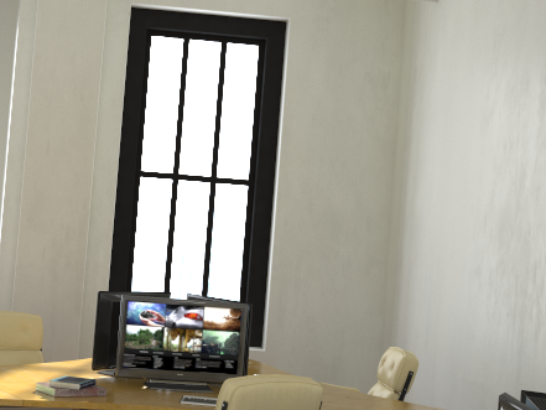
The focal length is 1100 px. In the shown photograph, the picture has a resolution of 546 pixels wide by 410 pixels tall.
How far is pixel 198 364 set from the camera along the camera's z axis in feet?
22.4

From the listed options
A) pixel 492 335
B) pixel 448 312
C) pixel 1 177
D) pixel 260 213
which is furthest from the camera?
pixel 260 213

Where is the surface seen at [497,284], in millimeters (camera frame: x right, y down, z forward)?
(1627, 583, 8314)

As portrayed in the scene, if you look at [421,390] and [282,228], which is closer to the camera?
[421,390]

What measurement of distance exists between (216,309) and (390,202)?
461 cm

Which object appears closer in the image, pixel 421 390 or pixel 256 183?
pixel 421 390

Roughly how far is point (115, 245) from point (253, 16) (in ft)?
8.80

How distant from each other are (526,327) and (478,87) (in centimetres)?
220

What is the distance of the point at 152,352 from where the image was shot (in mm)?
6765

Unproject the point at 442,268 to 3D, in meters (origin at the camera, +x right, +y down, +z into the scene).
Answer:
(1.42, 0.53, 9.52)

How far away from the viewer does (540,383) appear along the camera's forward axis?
24.4 ft

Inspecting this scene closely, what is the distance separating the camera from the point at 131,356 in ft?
22.1

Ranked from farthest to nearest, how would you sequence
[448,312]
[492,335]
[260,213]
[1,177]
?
[260,213]
[448,312]
[492,335]
[1,177]

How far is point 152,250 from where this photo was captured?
60.6 ft

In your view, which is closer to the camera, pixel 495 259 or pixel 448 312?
pixel 495 259

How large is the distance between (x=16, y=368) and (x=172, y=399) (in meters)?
1.30

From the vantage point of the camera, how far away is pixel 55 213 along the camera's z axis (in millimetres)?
10346

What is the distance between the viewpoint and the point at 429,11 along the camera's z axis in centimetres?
1048

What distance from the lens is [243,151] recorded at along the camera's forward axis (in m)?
19.2

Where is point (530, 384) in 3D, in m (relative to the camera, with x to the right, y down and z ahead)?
(1.70, 1.20, 7.60)

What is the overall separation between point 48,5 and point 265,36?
87.7 inches

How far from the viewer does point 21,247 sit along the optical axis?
405 inches

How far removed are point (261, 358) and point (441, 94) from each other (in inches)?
123
